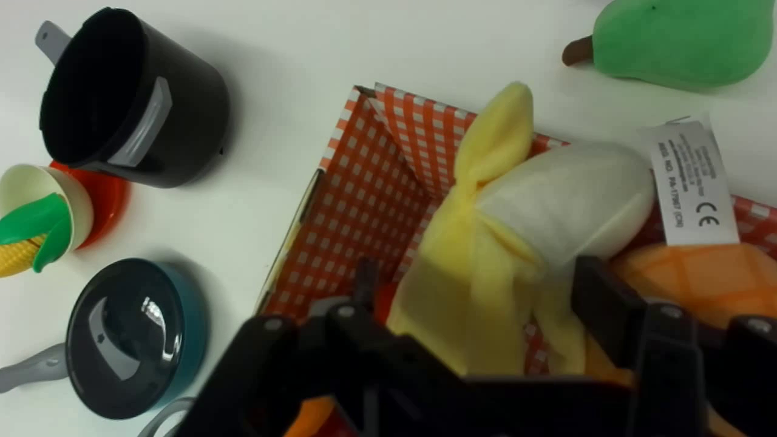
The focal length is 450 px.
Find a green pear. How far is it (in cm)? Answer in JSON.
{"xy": [679, 42], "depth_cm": 23.1}
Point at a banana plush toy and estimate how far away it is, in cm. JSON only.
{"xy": [446, 249], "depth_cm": 17.4}
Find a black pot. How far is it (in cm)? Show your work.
Location: (198, 115)
Edges: (50, 77), (231, 119)
Apparent size = √((231 − 50)² + (119 − 77)²) = 186 px
Actual size ≈ 13.3 cm
Depth = focal length × actual size ÷ apparent size = 450 × 13.3 ÷ 186 = 32.2 cm
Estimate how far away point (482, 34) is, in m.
0.316
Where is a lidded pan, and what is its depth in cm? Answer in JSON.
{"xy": [136, 340], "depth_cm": 31.8}
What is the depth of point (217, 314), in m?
0.342
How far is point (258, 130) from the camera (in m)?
0.361
